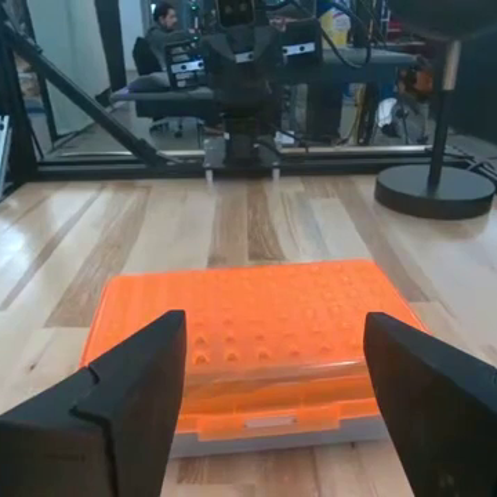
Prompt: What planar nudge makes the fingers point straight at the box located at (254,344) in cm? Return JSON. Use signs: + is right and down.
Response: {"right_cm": 0.0, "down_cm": 8.6}

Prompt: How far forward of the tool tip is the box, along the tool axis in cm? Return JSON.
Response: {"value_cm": 12.8}

